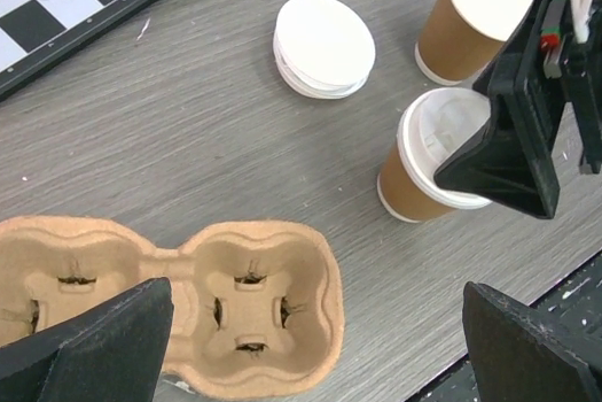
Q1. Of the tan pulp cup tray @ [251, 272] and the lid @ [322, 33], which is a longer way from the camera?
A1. The lid is farther.

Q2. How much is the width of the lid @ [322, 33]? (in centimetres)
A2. Roughly 9.1 centimetres.

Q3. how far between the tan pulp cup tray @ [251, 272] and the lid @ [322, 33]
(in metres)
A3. 0.226 metres or so.

